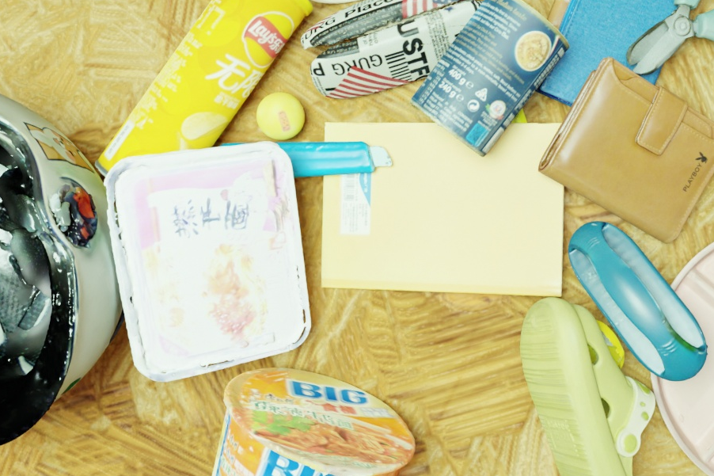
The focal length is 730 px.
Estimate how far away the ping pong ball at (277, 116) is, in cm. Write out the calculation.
Edge pixels: (255, 116), (305, 116)
True size ≈ 4.2 cm
Apparent size = 305 - 255 = 50 px
Distance = focal length · true size / apparent size = 730 · 4.2 / 50 = 61.3 cm
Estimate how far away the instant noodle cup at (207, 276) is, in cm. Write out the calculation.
Edge pixels: (194, 149), (223, 369)
True size ≈ 17.6 cm
Apparent size = √((223 - 194)² + (369 - 149)²) = 222 px
Distance = focal length · true size / apparent size = 730 · 17.6 / 222 = 57.9 cm
